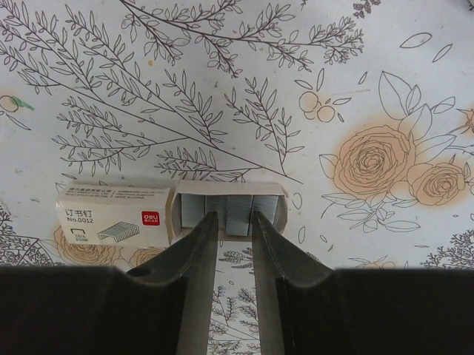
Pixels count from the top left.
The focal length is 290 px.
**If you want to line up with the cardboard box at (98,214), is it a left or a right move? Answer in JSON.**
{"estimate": "left"}

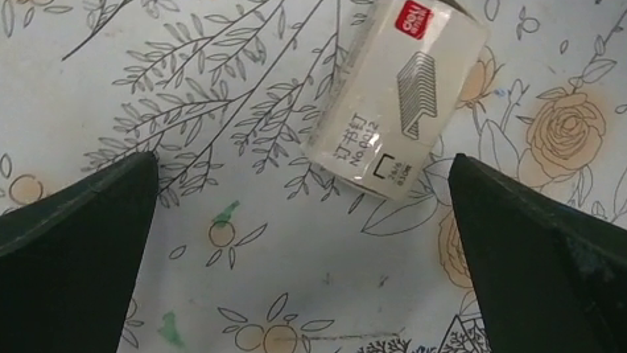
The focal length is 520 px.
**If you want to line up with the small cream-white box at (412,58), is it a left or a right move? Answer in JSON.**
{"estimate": "right"}

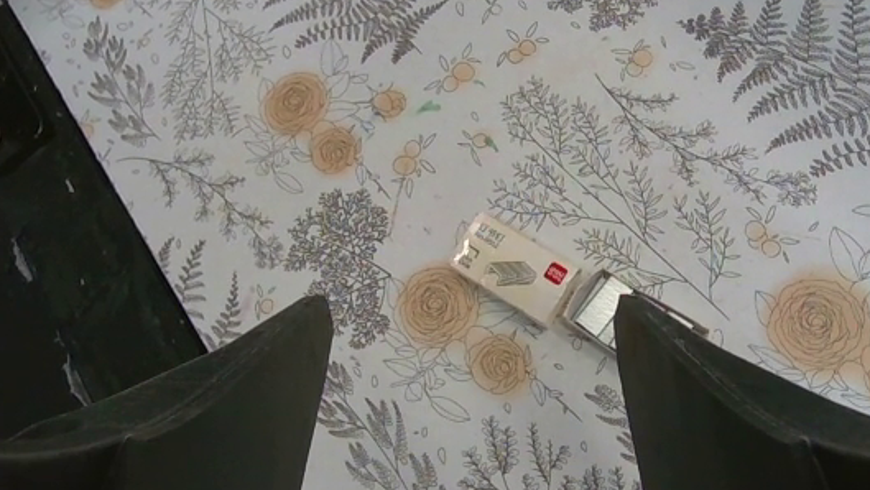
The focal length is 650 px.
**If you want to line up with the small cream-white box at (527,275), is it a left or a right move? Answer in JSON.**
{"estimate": "right"}

